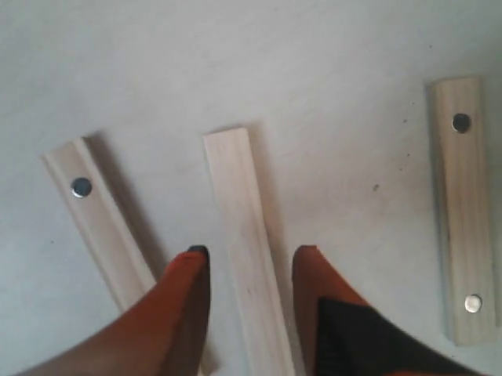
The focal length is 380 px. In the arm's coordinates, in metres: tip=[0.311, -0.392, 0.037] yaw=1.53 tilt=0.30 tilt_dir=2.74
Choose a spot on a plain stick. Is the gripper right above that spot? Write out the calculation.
Plain stick: at (239, 204)
Spot straight below the gripper: (243, 242)
Gap right in the picture ≈ -0.002 m
Gap up in the picture ≈ 0.015 m
Picture right, in the arm's axes = (cos(yaw), sin(yaw)) = (cos(1.53), sin(1.53)) = (0.041, 0.999)
Picture up, in the arm's axes = (-sin(yaw), cos(yaw)) = (-0.999, 0.041)
Move = gap right × picture right + gap up × picture up = -0.002 × (0.041, 0.999) + 0.015 × (-0.999, 0.041) = (-0.015, -0.001) m
Goal = tip + move = (0.311, -0.392) + (-0.015, -0.001) = (0.296, -0.393) m
Length of the move = √((-0.015)² + (-0.001)²) = 0.015 m
Lined up (within 0.02 m)? 0.015 < 0.02, so yes
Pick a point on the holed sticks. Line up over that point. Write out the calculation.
Holed sticks: at (95, 212)
Spot straight below the gripper: (243, 242)
Gap right in the picture ≈ -0.059 m
Gap up in the picture ≈ 0.013 m
Picture right, in the arm's axes = (cos(yaw), sin(yaw)) = (cos(1.53), sin(1.53)) = (0.041, 0.999)
Picture up, in the arm's axes = (-sin(yaw), cos(yaw)) = (-0.999, 0.041)
Move = gap right × picture right + gap up × picture up = -0.059 × (0.041, 0.999) + 0.013 × (-0.999, 0.041) = (-0.015, -0.058) m
Goal = tip + move = (0.311, -0.392) + (-0.015, -0.058) = (0.296, -0.450) m
Length of the move = √((-0.015)² + (-0.058)²) = 0.060 m
Lined up to begin with (within 0.02 m)? 0.060 ≥ 0.02, so no
